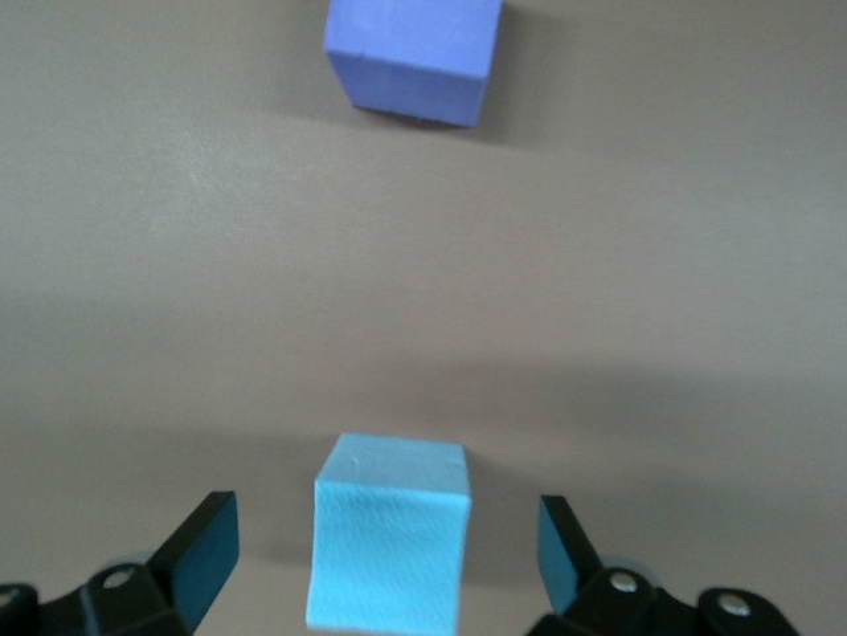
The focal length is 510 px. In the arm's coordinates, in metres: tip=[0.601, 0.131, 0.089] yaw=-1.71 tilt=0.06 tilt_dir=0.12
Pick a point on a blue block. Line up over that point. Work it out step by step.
Blue block: at (388, 551)
Where the gripper would land: (406, 430)
Offset right in the image ~ -0.005 m
Offset up in the image ~ -0.031 m
Image right, in the arm's axes = (cos(yaw), sin(yaw)) = (cos(-1.71), sin(-1.71)) = (-0.139, -0.990)
Image up, in the arm's axes = (-sin(yaw), cos(yaw)) = (0.990, -0.139)
Move = offset right * image right + offset up * image up = -0.005 * (-0.139, -0.990) + (-0.031) * (0.990, -0.139) = (-0.030, 0.009) m
Target = tip + move = (0.601, 0.131) + (-0.030, 0.009) = (0.571, 0.140) m
Length of the move = sqrt((-0.030)**2 + 0.009**2) = 0.031 m
Lined up to begin with (within 0.02 m)? 0.031 >= 0.02, so no
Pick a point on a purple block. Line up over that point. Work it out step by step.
Purple block: at (413, 56)
Where the gripper would land: (406, 430)
Offset right in the image ~ 0.008 m
Offset up in the image ~ 0.151 m
Image right, in the arm's axes = (cos(yaw), sin(yaw)) = (cos(-1.71), sin(-1.71)) = (-0.139, -0.990)
Image up, in the arm's axes = (-sin(yaw), cos(yaw)) = (0.990, -0.139)
Move = offset right * image right + offset up * image up = 0.008 * (-0.139, -0.990) + 0.151 * (0.990, -0.139) = (0.148, -0.029) m
Target = tip + move = (0.601, 0.131) + (0.148, -0.029) = (0.749, 0.102) m
Length of the move = sqrt(0.148**2 + (-0.029)**2) = 0.151 m
Lined up to begin with (within 0.02 m)? 0.151 >= 0.02, so no
